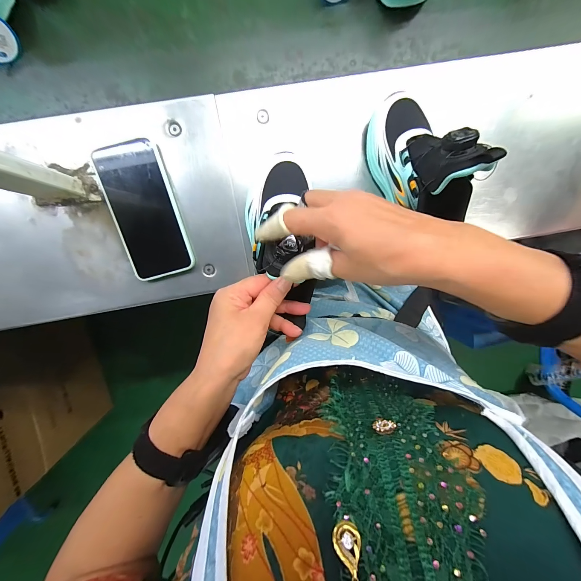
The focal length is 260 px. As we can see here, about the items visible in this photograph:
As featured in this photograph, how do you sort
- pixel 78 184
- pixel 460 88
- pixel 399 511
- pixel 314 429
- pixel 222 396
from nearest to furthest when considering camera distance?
pixel 399 511, pixel 314 429, pixel 222 396, pixel 78 184, pixel 460 88

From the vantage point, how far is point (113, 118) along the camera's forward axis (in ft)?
1.02

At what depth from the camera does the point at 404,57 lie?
34.1 cm

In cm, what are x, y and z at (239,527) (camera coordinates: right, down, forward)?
(-2.4, 11.5, 12.6)

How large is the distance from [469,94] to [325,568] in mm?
492

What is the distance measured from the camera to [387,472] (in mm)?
133

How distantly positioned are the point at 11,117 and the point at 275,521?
51.2cm

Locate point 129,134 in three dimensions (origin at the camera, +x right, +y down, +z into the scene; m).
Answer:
(-0.196, -0.189, 0.316)

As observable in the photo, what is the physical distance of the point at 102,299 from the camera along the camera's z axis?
346 mm

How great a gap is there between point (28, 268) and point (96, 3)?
1.088ft

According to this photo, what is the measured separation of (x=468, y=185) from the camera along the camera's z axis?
26.9 centimetres

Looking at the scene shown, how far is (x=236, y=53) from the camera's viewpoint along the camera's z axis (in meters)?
0.33

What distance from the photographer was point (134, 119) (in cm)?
31.3

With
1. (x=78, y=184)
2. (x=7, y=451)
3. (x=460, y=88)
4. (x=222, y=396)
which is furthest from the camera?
(x=7, y=451)

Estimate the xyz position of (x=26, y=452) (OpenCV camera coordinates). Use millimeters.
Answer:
(-691, 424, 682)

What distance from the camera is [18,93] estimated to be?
0.33 meters

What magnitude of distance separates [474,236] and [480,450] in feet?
0.40

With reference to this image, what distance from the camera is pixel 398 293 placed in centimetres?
38.7

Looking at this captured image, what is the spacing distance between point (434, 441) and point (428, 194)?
22.2 centimetres

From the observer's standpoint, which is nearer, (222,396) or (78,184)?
(222,396)

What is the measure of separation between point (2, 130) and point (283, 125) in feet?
1.08

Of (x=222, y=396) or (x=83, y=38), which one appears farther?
(x=83, y=38)
